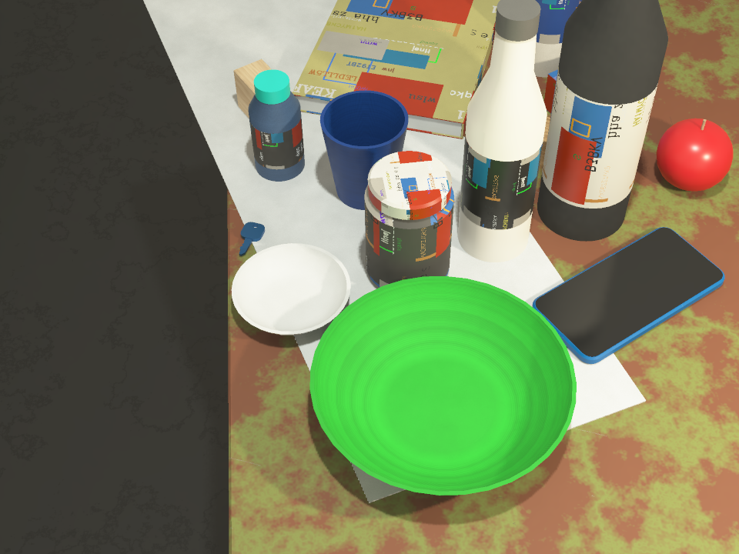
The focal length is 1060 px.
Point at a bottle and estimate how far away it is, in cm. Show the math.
Pixel: (276, 128)
Edge pixels: (269, 70), (282, 181)
Apparent size = √((282 - 269)² + (181 - 70)²) = 112 px
True size ≈ 10.2 cm
Distance from the camera = focal length × true size / apparent size = 1060 × 10.2 / 112 = 96.5 cm
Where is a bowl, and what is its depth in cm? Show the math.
Pixel: (291, 288)
Edge pixels: (232, 289), (349, 289)
Apparent size = 349 - 232 = 117 px
True size ≈ 9.4 cm
Distance from the camera = focal length × true size / apparent size = 1060 × 9.4 / 117 = 85.2 cm
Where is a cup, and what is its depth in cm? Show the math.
Pixel: (361, 128)
Edge pixels: (329, 157), (404, 139)
Apparent size = √((404 - 329)² + (157 - 139)²) = 77 px
True size ≈ 6.5 cm
Distance from the camera = focal length × true size / apparent size = 1060 × 6.5 / 77 = 89.5 cm
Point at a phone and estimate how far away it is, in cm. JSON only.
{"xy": [628, 294], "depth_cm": 84.9}
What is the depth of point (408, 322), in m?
0.82
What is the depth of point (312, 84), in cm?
100.6
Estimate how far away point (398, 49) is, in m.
1.04
